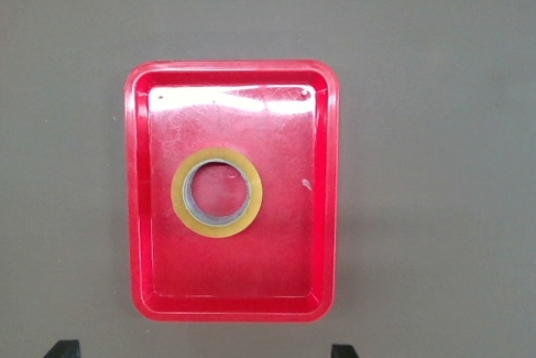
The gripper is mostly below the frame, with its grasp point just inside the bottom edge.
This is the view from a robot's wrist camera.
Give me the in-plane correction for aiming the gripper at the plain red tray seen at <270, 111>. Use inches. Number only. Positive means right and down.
(2.3, -5.0)
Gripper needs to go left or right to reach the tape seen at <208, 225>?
left
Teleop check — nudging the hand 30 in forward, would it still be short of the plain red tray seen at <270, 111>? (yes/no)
no
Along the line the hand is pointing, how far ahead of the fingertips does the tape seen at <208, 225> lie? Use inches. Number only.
14.3
